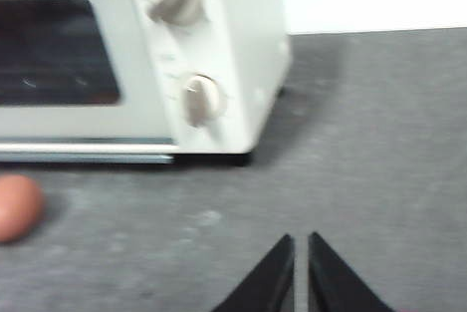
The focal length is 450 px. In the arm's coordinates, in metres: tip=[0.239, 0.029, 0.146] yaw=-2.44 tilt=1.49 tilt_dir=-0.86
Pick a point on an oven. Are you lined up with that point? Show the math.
Oven: pixel (132, 32)
Spot straight below the gripper: below the picture
Error right in the picture ≈ -0.118 m
Error up in the picture ≈ 0.229 m
Picture right, in the arm's axes = (cos(yaw), sin(yaw)) = (cos(-2.44), sin(-2.44)) = (-0.764, -0.645)
Picture up, in the arm's axes = (-sin(yaw), cos(yaw)) = (0.645, -0.764)
Move = error right * picture right + error up * picture up = -0.118 * (-0.764, -0.645) + 0.229 * (0.645, -0.764) = (0.238, -0.099) m
New position = tip + move = (0.239, 0.029) + (0.238, -0.099) = (0.477, -0.070) m
Distance to move = sqrt(0.238^2 + (-0.099)^2) = 0.258 m
Lined up (within 0.02 m)? 0.258 >= 0.02, so no
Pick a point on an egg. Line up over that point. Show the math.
Egg: pixel (7, 209)
Spot straight below the gripper: below the picture
Error right in the picture ≈ -0.221 m
Error up in the picture ≈ 0.171 m
Picture right, in the arm's axes = (cos(yaw), sin(yaw)) = (cos(-2.44), sin(-2.44)) = (-0.764, -0.645)
Picture up, in the arm's axes = (-sin(yaw), cos(yaw)) = (0.645, -0.764)
Move = error right * picture right + error up * picture up = -0.221 * (-0.764, -0.645) + 0.171 * (0.645, -0.764) = (0.279, 0.012) m
New position = tip + move = (0.239, 0.029) + (0.279, 0.012) = (0.518, 0.041) m
Distance to move = sqrt(0.279^2 + 0.012^2) = 0.279 m
Lined up before moving (within 0.02 m)? 0.279 >= 0.02, so no
